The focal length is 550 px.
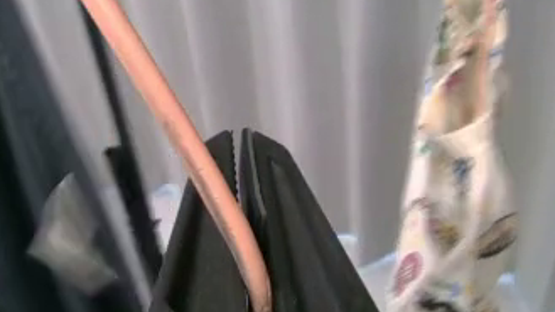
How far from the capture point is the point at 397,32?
1123 millimetres

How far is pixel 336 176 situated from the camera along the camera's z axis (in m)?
1.405

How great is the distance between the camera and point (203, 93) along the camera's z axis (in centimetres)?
142.9

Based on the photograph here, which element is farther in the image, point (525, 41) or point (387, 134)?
point (387, 134)

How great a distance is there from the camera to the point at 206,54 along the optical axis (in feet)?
4.433

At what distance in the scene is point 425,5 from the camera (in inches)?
42.26

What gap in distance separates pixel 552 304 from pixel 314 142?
2.052ft

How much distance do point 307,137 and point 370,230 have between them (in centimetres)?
29.6

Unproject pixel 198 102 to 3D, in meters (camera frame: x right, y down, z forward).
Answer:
(-0.216, -0.147, 1.452)

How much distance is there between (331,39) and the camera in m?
1.191

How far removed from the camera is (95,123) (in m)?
1.554

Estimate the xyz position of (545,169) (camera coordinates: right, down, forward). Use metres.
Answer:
(0.514, 0.026, 1.140)

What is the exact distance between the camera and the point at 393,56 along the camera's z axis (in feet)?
3.777

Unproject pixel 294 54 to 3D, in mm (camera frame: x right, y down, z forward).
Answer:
(33, -230, 1251)

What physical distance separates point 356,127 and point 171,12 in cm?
52.7

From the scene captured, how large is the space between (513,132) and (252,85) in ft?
1.893

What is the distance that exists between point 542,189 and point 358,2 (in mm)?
528

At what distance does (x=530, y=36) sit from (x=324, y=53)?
39.0 centimetres

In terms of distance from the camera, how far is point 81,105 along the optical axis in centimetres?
154.8
